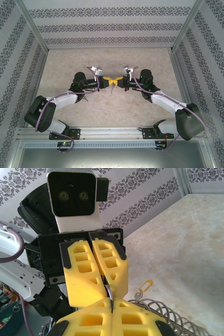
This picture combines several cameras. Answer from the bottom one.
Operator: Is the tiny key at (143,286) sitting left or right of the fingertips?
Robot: Right
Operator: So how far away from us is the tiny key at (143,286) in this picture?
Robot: 404 millimeters
